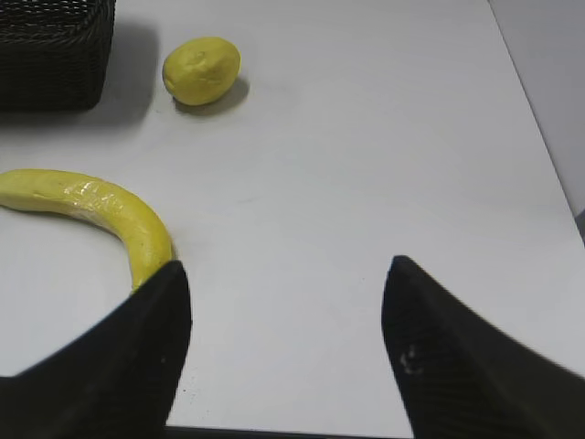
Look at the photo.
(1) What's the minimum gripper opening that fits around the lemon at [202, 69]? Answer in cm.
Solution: ~8.2 cm.
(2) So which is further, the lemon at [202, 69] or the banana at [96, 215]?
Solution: The lemon.
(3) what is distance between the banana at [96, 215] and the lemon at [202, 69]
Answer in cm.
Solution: ~18.8 cm.
